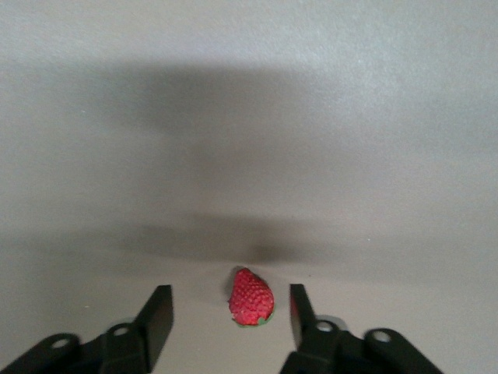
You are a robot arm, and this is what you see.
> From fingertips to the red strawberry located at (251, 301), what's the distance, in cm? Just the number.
3.6
